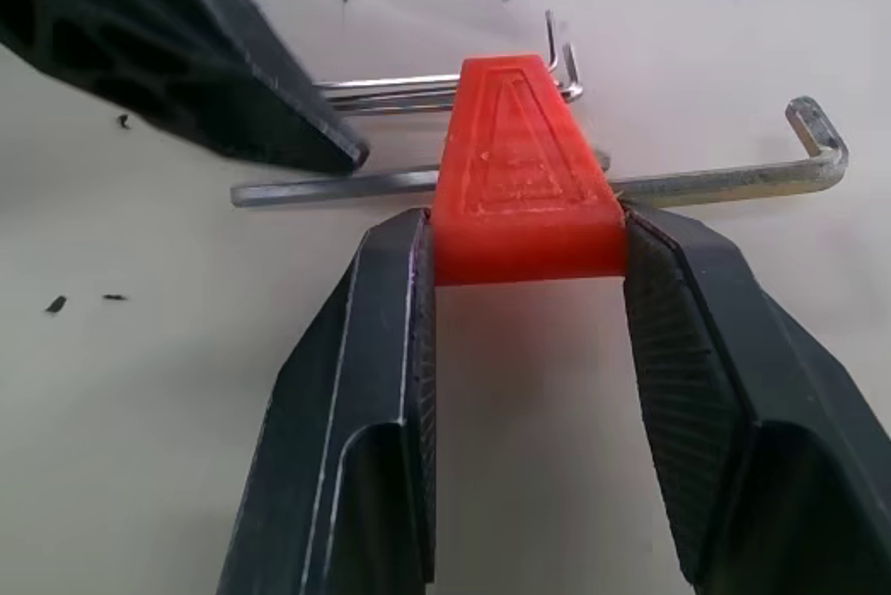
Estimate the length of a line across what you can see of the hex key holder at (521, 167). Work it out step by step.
Physical span ≈ 2.4 cm
Edges: (440, 173), (599, 163)
Span in the image = √((599 − 440)² + (173 − 163)²) = 159 px
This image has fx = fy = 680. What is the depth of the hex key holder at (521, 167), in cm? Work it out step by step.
Distance from the camera = focal length × physical span ÷ span in the image = 680 × 2.4 ÷ 159 = 10.3 cm
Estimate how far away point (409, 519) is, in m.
0.063
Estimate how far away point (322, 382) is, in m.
0.064
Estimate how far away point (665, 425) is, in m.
0.074
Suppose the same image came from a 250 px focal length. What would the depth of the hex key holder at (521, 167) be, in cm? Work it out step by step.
Distance from the camera = focal length × physical span ÷ span in the image = 250 × 2.4 ÷ 159 = 3.8 cm
